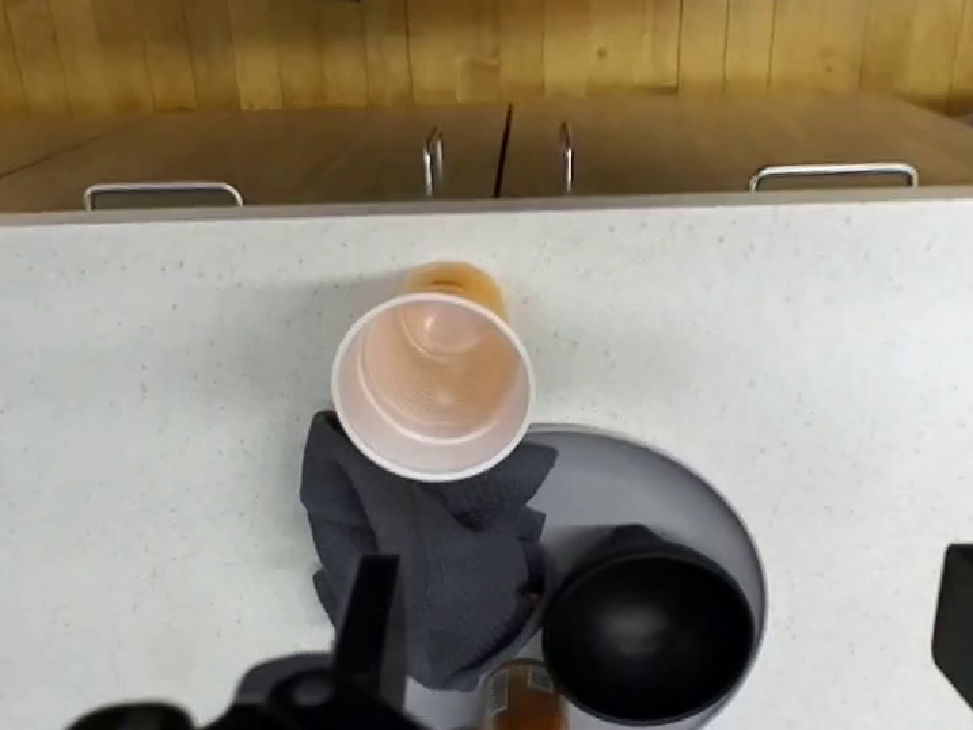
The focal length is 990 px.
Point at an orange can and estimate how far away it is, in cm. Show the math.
Location: (524, 718)
Opposite edges: (486, 725), (567, 725)
Span in pixels = 567 − 486 = 81 px
Actual span ≈ 5.0 cm
Depth = focal length × actual span / span in pixels = 990 × 5.0 / 81 = 61.1 cm
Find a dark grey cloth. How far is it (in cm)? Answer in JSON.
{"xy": [434, 571], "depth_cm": 52.4}
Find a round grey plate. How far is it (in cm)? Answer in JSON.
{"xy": [660, 490], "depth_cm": 59.6}
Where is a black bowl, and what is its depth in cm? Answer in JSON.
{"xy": [649, 637], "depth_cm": 60.2}
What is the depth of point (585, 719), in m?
0.674
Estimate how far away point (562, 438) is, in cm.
57.8
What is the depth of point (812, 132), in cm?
90.2
